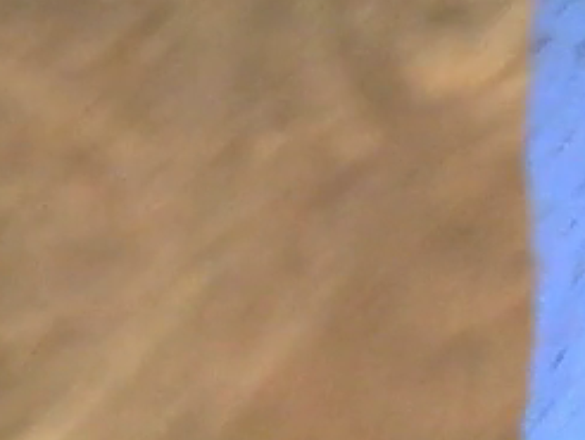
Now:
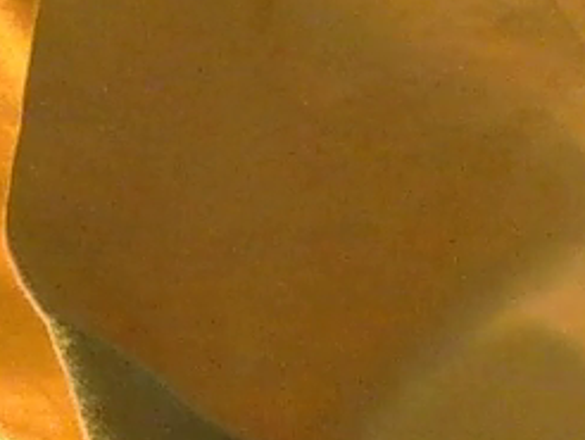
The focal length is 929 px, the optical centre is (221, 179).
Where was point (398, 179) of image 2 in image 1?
out of view
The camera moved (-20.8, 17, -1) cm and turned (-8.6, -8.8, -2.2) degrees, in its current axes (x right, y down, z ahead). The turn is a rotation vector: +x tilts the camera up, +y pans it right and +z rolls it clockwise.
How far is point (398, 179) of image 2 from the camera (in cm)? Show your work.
In image 1: out of view, so can't triangulate
Depth ~ 18.8 cm
